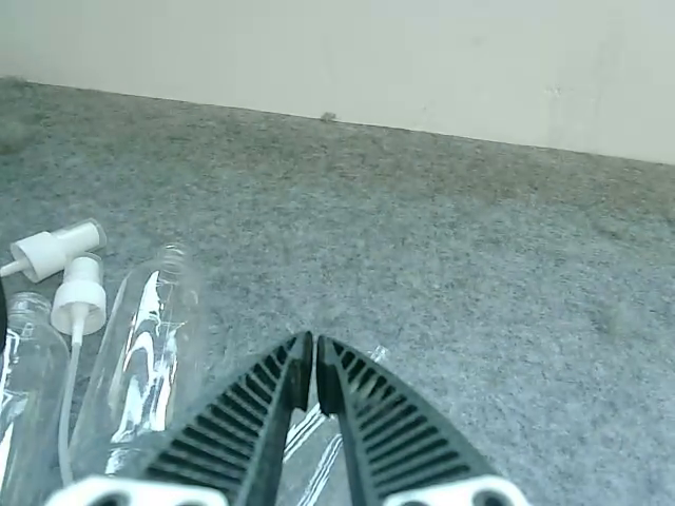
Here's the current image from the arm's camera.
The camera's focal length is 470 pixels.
What is the depth value of point 211,413 (cm)? A rough figure will do. Just the number.
9
What distance separates point 256,316 from the camera (cm)? A rough figure will do. Just the number.
25
Can you tell how far point 4,348 is from the camera (cm)? A rough figure will do. Just the number.
21
Camera-to-point 209,73 range (cm)? A rough figure will do. Just the number.
40
